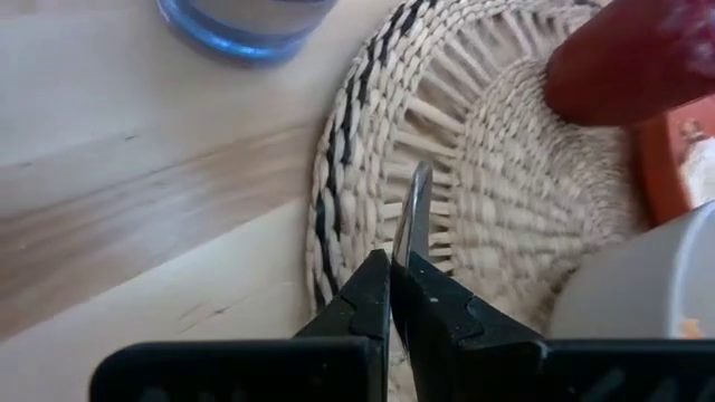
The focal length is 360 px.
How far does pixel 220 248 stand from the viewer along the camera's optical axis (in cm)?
12.3

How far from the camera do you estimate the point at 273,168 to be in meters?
0.14

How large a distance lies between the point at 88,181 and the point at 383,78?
4.76 inches

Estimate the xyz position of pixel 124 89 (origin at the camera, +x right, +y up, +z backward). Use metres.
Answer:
(-0.079, 0.039, -0.120)

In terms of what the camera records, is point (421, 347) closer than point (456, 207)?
Yes

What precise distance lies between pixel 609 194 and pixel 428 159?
5.75 inches

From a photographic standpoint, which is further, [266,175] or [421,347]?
[266,175]

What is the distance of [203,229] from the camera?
0.12m

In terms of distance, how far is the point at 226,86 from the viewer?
0.446 feet

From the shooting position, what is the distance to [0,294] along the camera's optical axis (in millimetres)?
96

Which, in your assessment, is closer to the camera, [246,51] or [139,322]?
[139,322]

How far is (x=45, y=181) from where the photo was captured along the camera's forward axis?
0.10 meters

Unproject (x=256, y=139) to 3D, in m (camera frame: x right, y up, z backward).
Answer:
(-0.040, 0.025, -0.137)

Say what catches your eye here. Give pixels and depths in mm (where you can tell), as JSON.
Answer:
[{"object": "metal spoon", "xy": [413, 214]}, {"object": "mat", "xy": [469, 168], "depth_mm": 180}]

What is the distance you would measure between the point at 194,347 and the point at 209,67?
0.12 metres

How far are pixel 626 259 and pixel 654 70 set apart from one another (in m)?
0.09

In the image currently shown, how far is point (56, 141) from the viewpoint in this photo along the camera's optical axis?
0.11 m

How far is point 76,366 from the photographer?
0.327 feet
